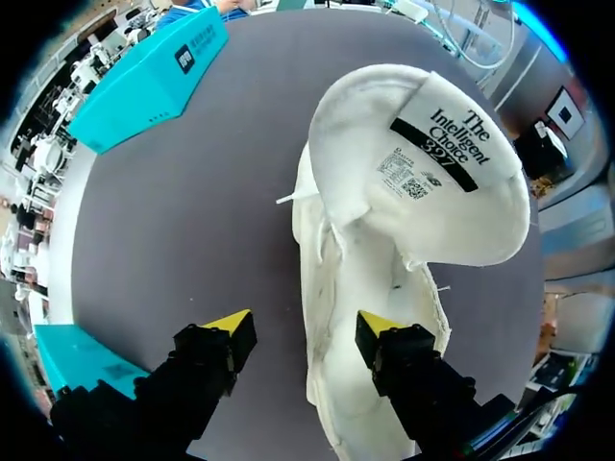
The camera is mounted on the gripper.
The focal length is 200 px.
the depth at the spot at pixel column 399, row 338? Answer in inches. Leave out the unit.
2.7

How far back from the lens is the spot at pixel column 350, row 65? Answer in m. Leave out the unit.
0.262

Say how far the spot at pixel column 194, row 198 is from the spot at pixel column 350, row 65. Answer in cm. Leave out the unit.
33.7

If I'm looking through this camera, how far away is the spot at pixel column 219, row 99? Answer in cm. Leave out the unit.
25.8

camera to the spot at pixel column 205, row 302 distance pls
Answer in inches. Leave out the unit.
7.5

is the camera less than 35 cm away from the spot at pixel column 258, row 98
yep

